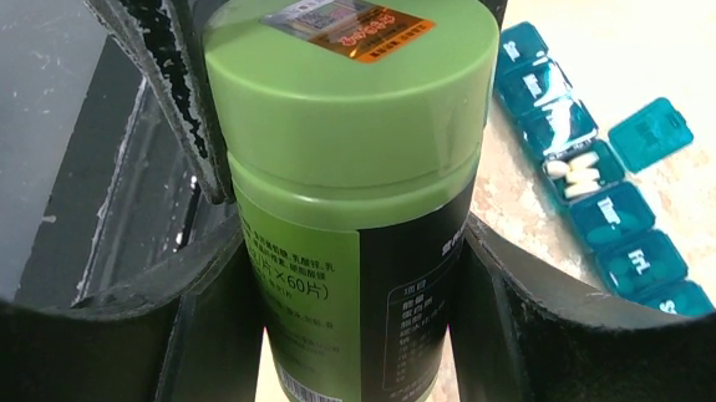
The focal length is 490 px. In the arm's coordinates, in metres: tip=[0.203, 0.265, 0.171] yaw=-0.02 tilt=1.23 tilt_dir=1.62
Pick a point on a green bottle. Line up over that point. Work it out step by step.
Green bottle: pixel (346, 156)
Spot straight below the gripper: (357, 209)
Offset right in the picture: about 0.014 m (as if seen from straight overhead; perspective puts the point's pixel left of the landing spot)
Offset up in the picture: about -0.011 m (as if seen from straight overhead; perspective puts the point's pixel above the landing spot)
Picture right, in the arm's axes = (cos(yaw), sin(yaw)) = (cos(-0.02), sin(-0.02)) = (1.000, -0.020)
Picture up, in the arm's axes = (-sin(yaw), cos(yaw)) = (0.020, 1.000)
Move = offset right * picture right + offset up * picture up = 0.014 * (1.000, -0.020) + (-0.011) * (0.020, 1.000) = (0.014, -0.011) m
Target = tip + move = (0.203, 0.265) + (0.014, -0.011) = (0.217, 0.254) m
Distance to move = sqrt(0.014^2 + (-0.011)^2) = 0.018 m
Lined up before the move (within 0.02 m)? 0.018 < 0.02, so yes
